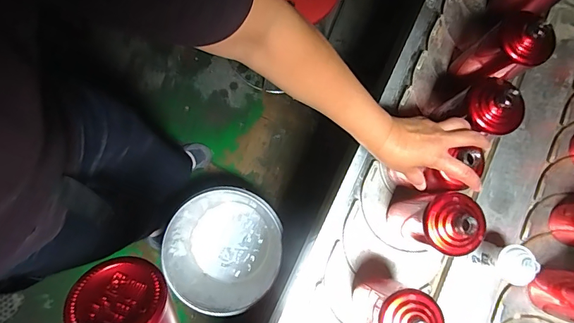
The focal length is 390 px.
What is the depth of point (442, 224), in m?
0.550
